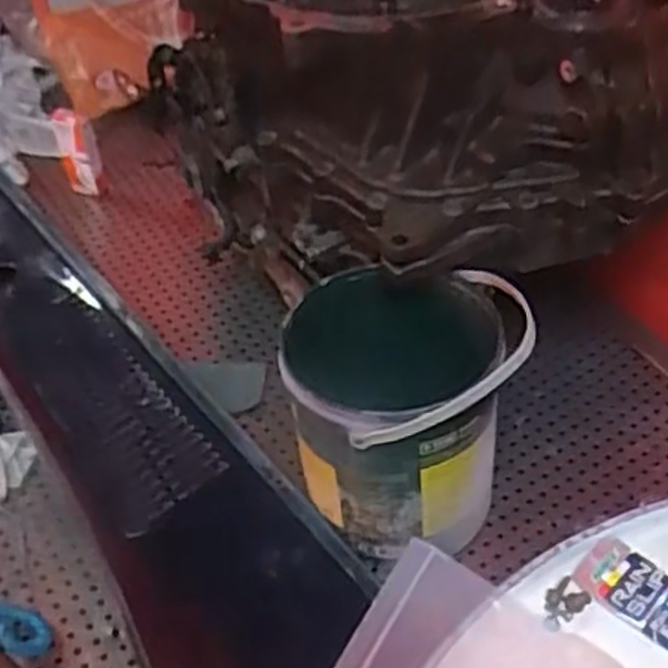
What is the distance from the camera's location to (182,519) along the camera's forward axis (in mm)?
804

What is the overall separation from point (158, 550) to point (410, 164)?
1.278 ft

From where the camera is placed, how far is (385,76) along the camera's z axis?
0.789 m

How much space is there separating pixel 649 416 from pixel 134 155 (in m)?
0.817

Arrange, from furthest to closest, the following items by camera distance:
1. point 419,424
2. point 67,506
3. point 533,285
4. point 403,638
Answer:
1. point 533,285
2. point 67,506
3. point 419,424
4. point 403,638

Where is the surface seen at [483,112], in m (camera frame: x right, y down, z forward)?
(0.124, -0.182, 0.767)

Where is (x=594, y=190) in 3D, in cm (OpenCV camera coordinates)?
(22.3, -12.3, 78.8)

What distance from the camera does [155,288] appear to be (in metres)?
1.135

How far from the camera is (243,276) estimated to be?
112.3cm

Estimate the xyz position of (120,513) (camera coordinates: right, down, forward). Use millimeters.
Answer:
(-193, 163, 840)

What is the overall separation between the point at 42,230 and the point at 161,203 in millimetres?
157

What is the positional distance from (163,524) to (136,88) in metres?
0.879

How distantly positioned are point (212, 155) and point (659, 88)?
0.483 meters

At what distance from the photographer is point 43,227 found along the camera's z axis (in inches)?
46.43

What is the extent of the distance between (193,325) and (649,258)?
53.7cm

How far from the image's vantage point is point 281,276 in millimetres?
1058

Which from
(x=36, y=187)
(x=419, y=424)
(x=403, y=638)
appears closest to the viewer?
(x=403, y=638)

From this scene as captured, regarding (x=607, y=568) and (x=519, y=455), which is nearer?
(x=607, y=568)

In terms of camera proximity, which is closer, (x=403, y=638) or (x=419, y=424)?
(x=403, y=638)

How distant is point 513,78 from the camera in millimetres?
758

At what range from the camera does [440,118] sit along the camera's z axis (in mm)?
777

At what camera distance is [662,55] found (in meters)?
0.766

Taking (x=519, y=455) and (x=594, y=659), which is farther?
(x=519, y=455)
